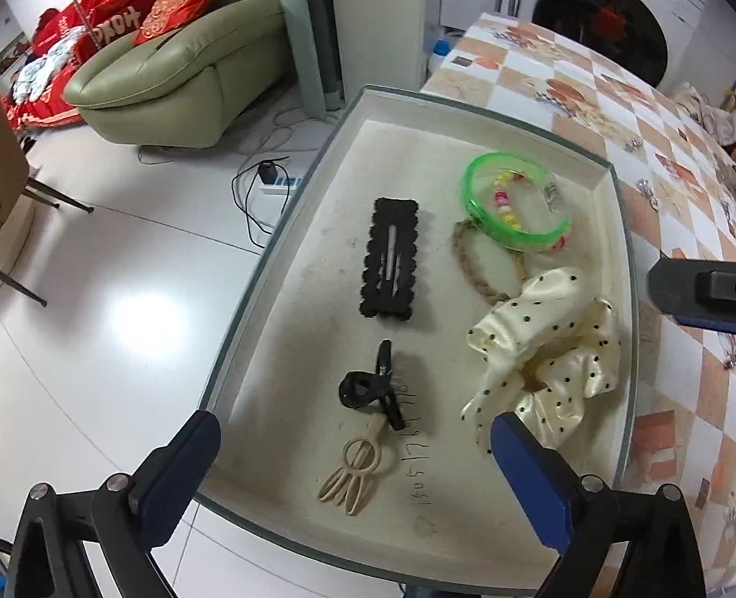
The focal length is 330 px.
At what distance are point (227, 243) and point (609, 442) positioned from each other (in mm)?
944

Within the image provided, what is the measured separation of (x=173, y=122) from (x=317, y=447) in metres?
1.015

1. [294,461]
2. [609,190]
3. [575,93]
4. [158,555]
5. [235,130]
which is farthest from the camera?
[235,130]

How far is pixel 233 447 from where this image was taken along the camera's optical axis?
15.1 cm

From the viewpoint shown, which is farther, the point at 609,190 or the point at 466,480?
the point at 609,190

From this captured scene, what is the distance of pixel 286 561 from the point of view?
0.566 metres

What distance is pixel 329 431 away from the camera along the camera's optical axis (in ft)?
0.504

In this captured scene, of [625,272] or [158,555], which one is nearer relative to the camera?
[625,272]

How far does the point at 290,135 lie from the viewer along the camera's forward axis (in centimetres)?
102.4

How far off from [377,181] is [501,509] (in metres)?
0.217

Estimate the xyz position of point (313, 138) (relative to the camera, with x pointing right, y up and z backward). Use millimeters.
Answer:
(-180, 552, -1012)

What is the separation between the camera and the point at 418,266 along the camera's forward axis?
188 millimetres

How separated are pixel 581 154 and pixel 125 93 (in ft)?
3.725

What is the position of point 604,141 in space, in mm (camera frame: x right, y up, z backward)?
(255, 174, -251)

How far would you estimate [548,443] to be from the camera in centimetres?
13.0

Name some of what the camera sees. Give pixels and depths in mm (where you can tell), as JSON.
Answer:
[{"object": "black scalloped hair clip", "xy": [391, 260], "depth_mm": 181}, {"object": "cream polka-dot scrunchie", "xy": [546, 350]}, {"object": "green sofa", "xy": [182, 65], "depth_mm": 535}, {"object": "shallow cream tray", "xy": [298, 255], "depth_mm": 194}, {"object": "green bangle", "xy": [515, 205]}, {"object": "beige clip", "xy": [356, 469], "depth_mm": 142}]

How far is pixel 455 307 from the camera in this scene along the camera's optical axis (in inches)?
6.97

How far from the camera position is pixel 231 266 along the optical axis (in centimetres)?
84.2
